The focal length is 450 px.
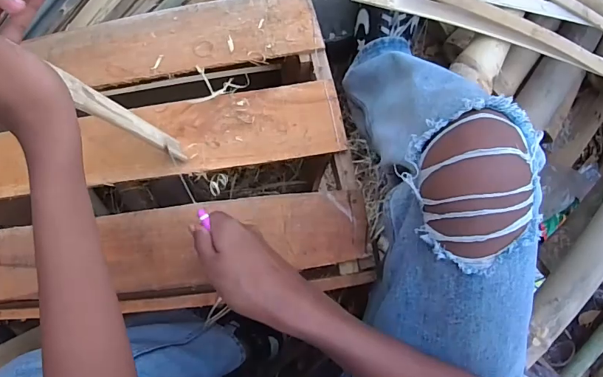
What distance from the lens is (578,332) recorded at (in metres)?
0.832

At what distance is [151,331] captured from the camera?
600 mm

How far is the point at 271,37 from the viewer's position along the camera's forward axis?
521 mm

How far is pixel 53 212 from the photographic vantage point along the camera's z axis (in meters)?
0.255

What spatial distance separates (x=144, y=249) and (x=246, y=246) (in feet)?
0.498

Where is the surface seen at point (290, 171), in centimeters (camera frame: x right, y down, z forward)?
(-2.2, -3.3, 85.4)

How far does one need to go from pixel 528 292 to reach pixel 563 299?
0.895ft

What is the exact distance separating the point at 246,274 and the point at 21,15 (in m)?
0.264

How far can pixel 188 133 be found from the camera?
0.498m

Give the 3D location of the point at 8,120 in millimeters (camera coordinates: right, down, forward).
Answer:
(-177, -40, 232)

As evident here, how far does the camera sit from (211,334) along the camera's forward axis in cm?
64.7

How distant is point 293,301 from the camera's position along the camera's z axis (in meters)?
0.358

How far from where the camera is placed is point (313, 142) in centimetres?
51.4

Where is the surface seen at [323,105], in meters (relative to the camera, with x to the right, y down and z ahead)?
(0.027, -0.095, 0.519)

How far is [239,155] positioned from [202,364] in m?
0.315

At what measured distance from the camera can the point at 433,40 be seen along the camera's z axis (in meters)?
0.800
